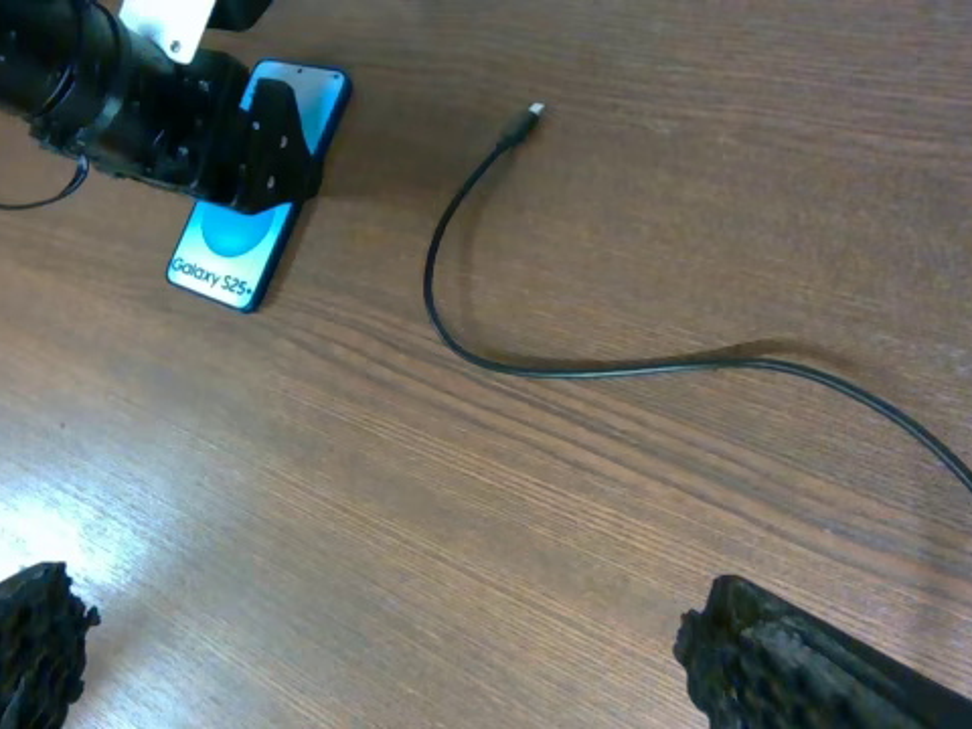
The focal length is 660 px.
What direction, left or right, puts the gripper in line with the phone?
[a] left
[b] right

a

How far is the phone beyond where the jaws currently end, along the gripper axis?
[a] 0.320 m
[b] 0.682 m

a

